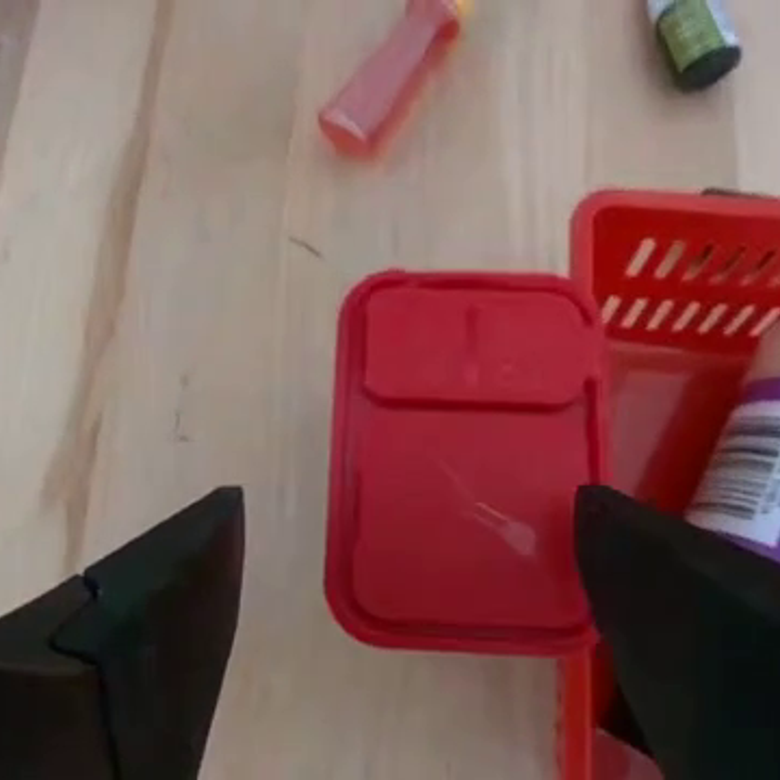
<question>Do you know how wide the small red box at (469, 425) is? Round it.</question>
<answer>2 in</answer>
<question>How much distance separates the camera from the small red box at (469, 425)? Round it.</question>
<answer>5 in</answer>
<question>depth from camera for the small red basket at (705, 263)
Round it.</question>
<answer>6 in</answer>
